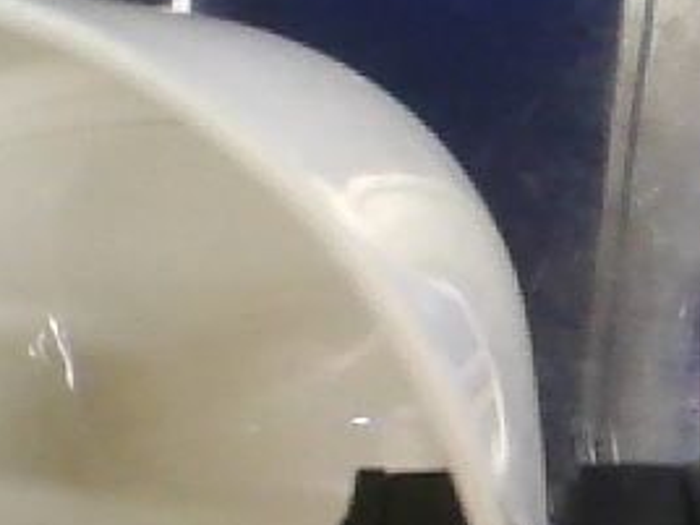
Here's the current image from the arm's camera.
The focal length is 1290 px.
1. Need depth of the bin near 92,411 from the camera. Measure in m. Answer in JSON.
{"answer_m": 0.185}
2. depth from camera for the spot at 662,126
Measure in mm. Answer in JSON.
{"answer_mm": 396}
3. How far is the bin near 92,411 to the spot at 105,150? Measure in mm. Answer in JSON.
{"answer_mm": 38}
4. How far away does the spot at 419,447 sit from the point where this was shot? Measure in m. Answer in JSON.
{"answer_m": 0.175}
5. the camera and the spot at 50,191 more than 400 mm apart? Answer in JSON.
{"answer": false}
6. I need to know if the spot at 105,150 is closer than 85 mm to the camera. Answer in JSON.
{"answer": false}
